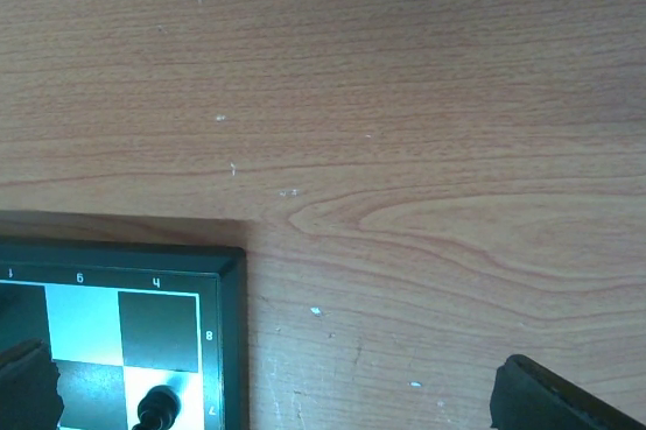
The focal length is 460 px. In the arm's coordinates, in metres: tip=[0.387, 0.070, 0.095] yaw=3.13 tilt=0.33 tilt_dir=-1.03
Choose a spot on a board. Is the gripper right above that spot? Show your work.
Board: pixel (134, 318)
Going straight down, the gripper lands at: (317, 265)
Gap right in the picture ≈ -0.068 m
Gap up in the picture ≈ -0.021 m
Picture right, in the arm's axes = (cos(yaw), sin(yaw)) = (cos(3.13), sin(3.13)) = (-1.000, 0.012)
Picture up, in the arm's axes = (-sin(yaw), cos(yaw)) = (-0.012, -1.000)
Move = gap right * picture right + gap up * picture up = -0.068 * (-1.000, 0.012) + (-0.021) * (-0.012, -1.000) = (0.068, 0.020) m
New position = tip + move = (0.387, 0.070) + (0.068, 0.020) = (0.455, 0.090) m
Length of the move = sqrt(0.068^2 + 0.020^2) = 0.071 m
Lined up (within 0.02 m)? 0.071 >= 0.02, so no
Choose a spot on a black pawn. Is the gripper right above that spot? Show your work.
Black pawn: pixel (160, 406)
Going straight down, the gripper lands at: (317, 265)
Gap right in the picture ≈ -0.057 m
Gap up in the picture ≈ -0.054 m
Picture right, in the arm's axes = (cos(yaw), sin(yaw)) = (cos(3.13), sin(3.13)) = (-1.000, 0.012)
Picture up, in the arm's axes = (-sin(yaw), cos(yaw)) = (-0.012, -1.000)
Move = gap right * picture right + gap up * picture up = -0.057 * (-1.000, 0.012) + (-0.054) * (-0.012, -1.000) = (0.058, 0.053) m
New position = tip + move = (0.387, 0.070) + (0.058, 0.053) = (0.445, 0.123) m
Length of the move = sqrt(0.058^2 + 0.053^2) = 0.079 m
Lined up (within 0.02 m)? 0.079 >= 0.02, so no
